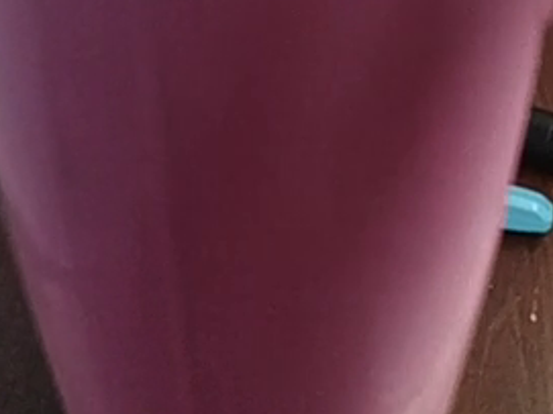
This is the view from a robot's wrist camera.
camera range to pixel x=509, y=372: 0.314 metres
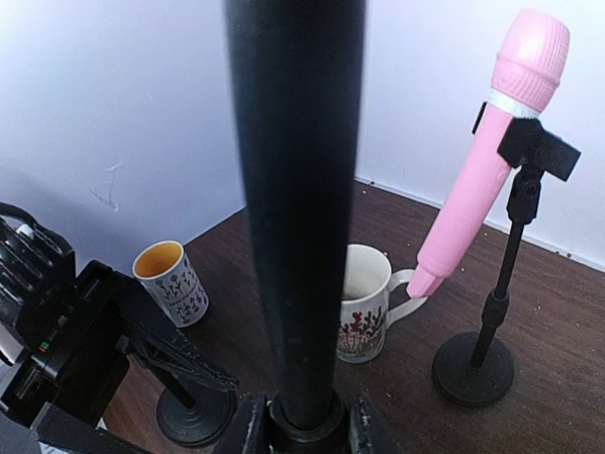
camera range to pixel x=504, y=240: 0.551 metres
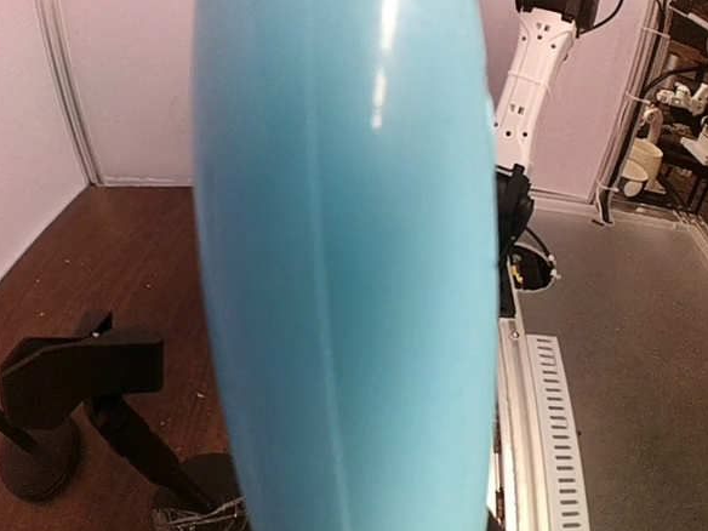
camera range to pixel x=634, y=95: 0.501 metres
